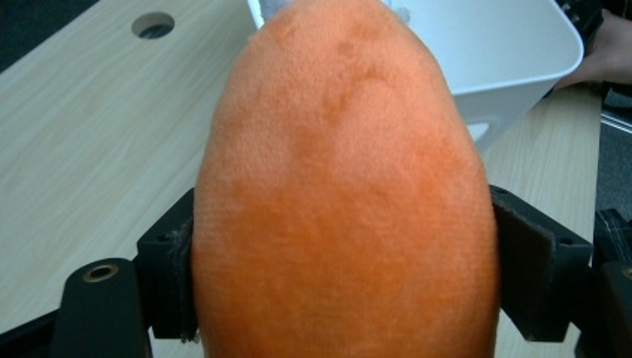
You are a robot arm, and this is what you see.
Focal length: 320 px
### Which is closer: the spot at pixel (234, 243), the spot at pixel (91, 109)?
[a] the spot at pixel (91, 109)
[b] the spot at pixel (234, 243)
[b] the spot at pixel (234, 243)

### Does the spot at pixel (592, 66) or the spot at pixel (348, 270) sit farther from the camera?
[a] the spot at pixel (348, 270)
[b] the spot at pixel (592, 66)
[b] the spot at pixel (592, 66)

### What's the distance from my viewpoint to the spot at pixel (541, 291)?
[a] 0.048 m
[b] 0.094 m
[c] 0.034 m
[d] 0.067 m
[d] 0.067 m

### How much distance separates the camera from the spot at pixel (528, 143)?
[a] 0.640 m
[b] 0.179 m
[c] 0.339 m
[c] 0.339 m

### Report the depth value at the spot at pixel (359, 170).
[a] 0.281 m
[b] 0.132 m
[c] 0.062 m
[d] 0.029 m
[c] 0.062 m

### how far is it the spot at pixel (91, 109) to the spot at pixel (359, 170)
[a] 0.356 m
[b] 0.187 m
[a] 0.356 m

